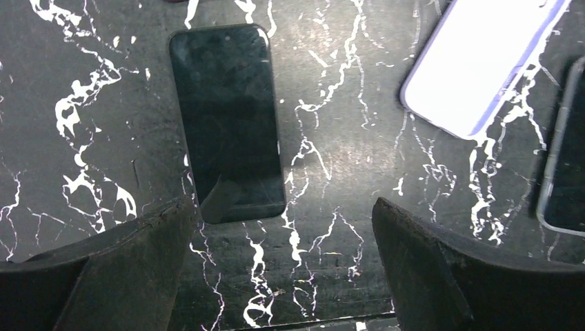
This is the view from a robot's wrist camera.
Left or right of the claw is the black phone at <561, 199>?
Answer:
right
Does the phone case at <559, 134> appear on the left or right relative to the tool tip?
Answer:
right
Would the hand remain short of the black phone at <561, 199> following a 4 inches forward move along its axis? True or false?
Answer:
false
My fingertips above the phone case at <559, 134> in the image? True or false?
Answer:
false
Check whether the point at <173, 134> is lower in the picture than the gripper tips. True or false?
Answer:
false
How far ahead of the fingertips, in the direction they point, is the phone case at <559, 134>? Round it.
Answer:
0.11 meters
